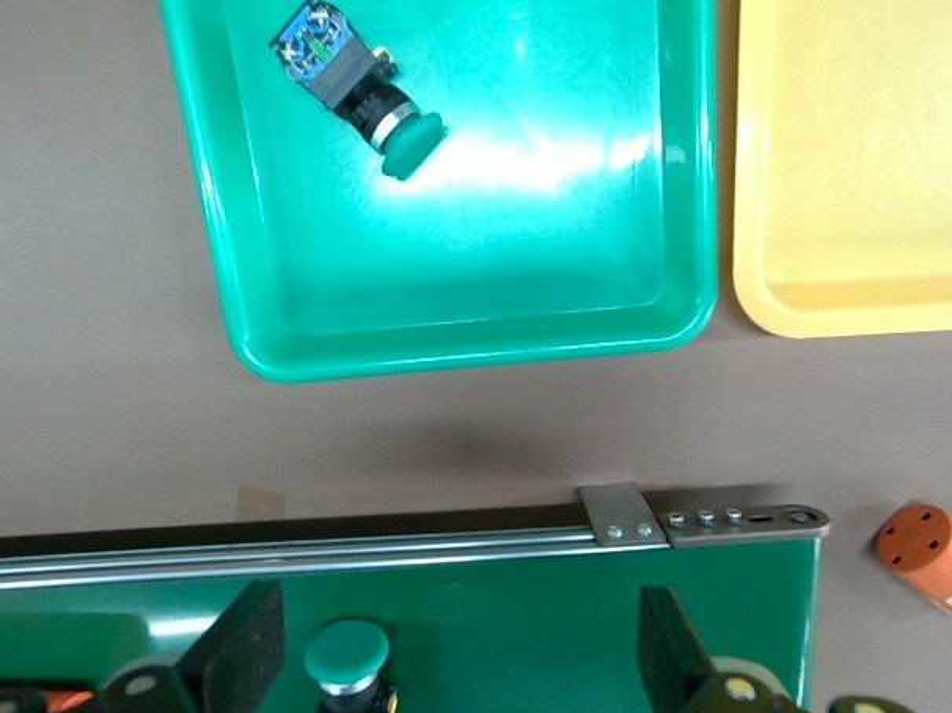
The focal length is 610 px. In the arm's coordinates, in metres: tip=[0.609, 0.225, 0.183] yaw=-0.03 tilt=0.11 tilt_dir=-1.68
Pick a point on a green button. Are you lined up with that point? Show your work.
Green button: at (347, 652)
Spot straight below the gripper: (486, 410)
Error right in the image ≈ -0.070 m
Error up in the image ≈ -0.105 m
Image right, in the arm's axes = (cos(yaw), sin(yaw)) = (cos(-0.03), sin(-0.03)) = (1.000, -0.030)
Image up, in the arm's axes = (-sin(yaw), cos(yaw)) = (0.030, 1.000)
Move = error right * image right + error up * image up = -0.070 * (1.000, -0.030) + (-0.105) * (0.030, 1.000) = (-0.073, -0.103) m
Goal = tip + move = (0.609, 0.225) + (-0.073, -0.103) = (0.536, 0.122) m
Length of the move = sqrt((-0.073)^2 + (-0.103)^2) = 0.126 m
Lined up (within 0.02 m)? 0.126 >= 0.02, so no
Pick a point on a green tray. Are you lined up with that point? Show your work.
Green tray: at (553, 234)
Spot straight below the gripper: (486, 410)
Error right in the image ≈ 0.037 m
Error up in the image ≈ 0.098 m
Image right, in the arm's axes = (cos(yaw), sin(yaw)) = (cos(-0.03), sin(-0.03)) = (1.000, -0.030)
Image up, in the arm's axes = (-sin(yaw), cos(yaw)) = (0.030, 1.000)
Move = error right * image right + error up * image up = 0.037 * (1.000, -0.030) + 0.098 * (0.030, 1.000) = (0.040, 0.097) m
Goal = tip + move = (0.609, 0.225) + (0.040, 0.097) = (0.649, 0.322) m
Length of the move = sqrt(0.040^2 + 0.097^2) = 0.105 m
Lined up (within 0.02 m)? 0.105 >= 0.02, so no
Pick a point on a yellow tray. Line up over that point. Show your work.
Yellow tray: at (871, 219)
Spot straight below the gripper: (486, 410)
Error right in the image ≈ 0.206 m
Error up in the image ≈ 0.105 m
Image right, in the arm's axes = (cos(yaw), sin(yaw)) = (cos(-0.03), sin(-0.03)) = (1.000, -0.030)
Image up, in the arm's axes = (-sin(yaw), cos(yaw)) = (0.030, 1.000)
Move = error right * image right + error up * image up = 0.206 * (1.000, -0.030) + 0.105 * (0.030, 1.000) = (0.209, 0.099) m
Goal = tip + move = (0.609, 0.225) + (0.209, 0.099) = (0.818, 0.324) m
Length of the move = sqrt(0.209^2 + 0.099^2) = 0.231 m
Lined up before the move (within 0.02 m)? 0.231 >= 0.02, so no
